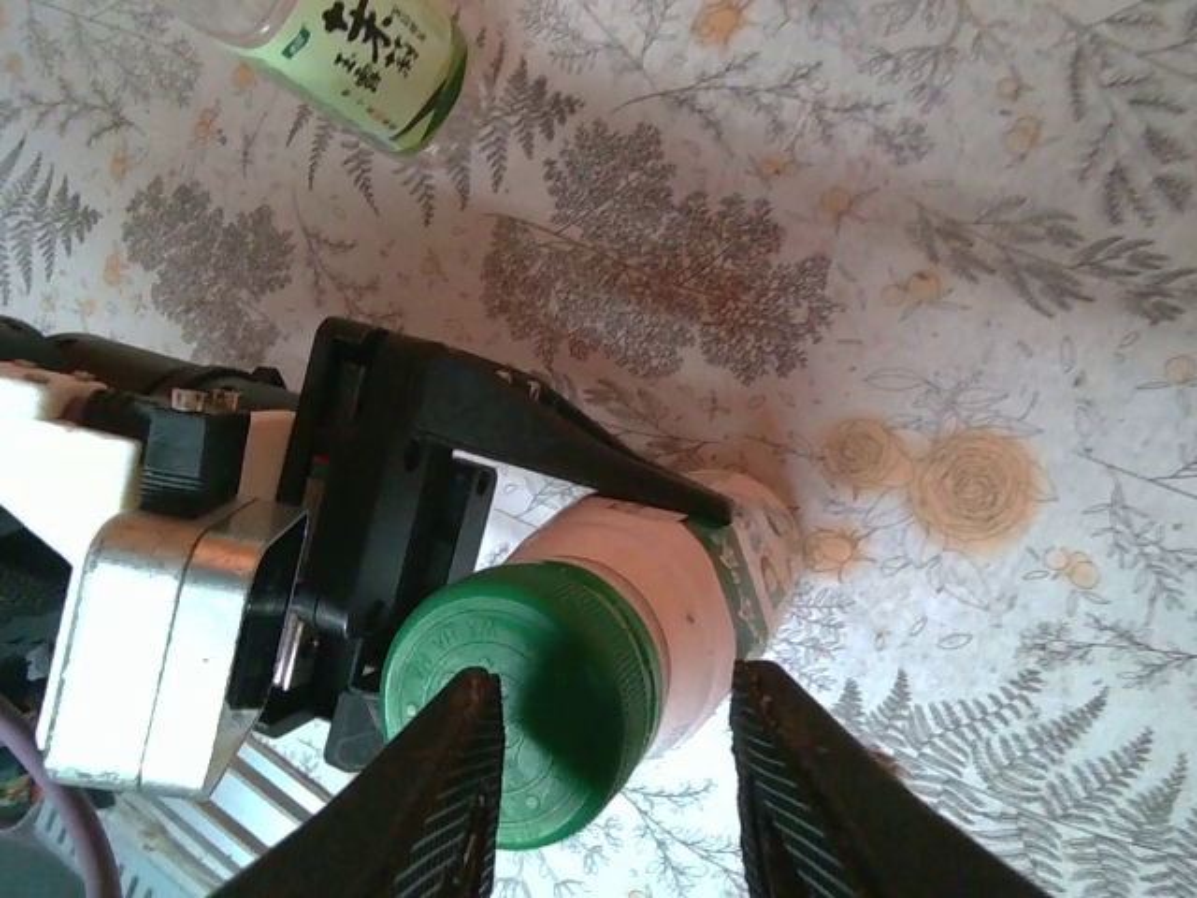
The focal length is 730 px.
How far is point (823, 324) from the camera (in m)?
0.28
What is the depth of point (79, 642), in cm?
10.2
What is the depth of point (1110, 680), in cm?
25.3
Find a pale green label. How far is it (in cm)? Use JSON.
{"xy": [371, 60], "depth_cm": 25.7}
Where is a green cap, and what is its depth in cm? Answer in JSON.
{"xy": [571, 653], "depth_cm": 10.3}
